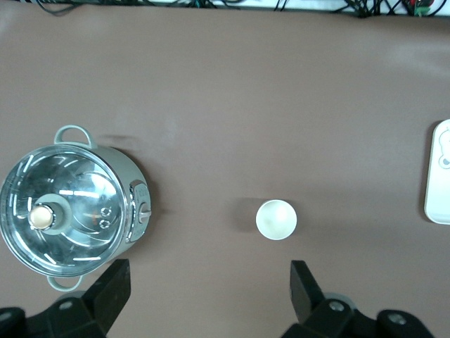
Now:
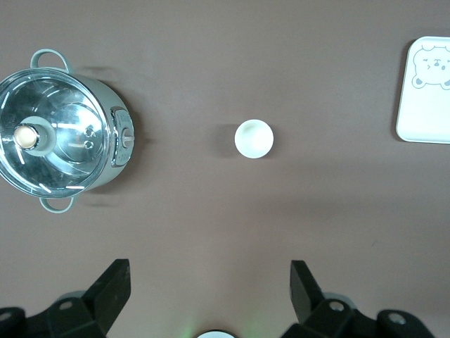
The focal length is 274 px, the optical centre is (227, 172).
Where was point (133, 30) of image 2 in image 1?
[156, 102]
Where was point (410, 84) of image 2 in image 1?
[437, 164]
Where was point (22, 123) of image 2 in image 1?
[38, 202]
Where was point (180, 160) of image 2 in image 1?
[196, 233]
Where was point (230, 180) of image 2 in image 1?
[248, 256]
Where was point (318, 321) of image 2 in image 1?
on the gripper
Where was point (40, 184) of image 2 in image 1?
[51, 260]
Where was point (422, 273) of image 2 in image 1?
out of view
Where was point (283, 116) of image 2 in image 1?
[304, 191]
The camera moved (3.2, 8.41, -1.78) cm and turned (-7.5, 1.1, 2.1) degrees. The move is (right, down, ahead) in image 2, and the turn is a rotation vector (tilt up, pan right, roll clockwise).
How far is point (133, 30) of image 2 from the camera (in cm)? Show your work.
Same point in image 1: (156, 102)
Lens distortion: small
Corrected for the turn = (156, 102) rotated by (7.5, -1.1, -2.1) degrees = (144, 65)
Parallax in y = 65 − 30 = 35 px
Pixels from centre = 65 − 172 = -107 px
Depth = (focal length × move down − pixels from centre × move ahead) / parallax = (274 × 8.41 − (-107) × (-1.78)) / 35 = (2304.34 − 190.46) / 35 = 2113.88 / 35 = 60.4 cm
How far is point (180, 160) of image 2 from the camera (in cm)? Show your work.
Same point in image 1: (196, 233)
Lens distortion: small
Corrected for the turn = (196, 233) rotated by (7.5, -1.1, -2.1) degrees = (193, 197)
Parallax in y = 197 − 160 = 37 px
Pixels from centre = 197 − 172 = 25 px
Depth = (focal length × move down − pixels from centre × move ahead) / parallax = (274 × 8.41 − 25 × (-1.78)) / 37 = (2304.34 − (-44.5)) / 37 = 2348.84 / 37 = 63.5 cm
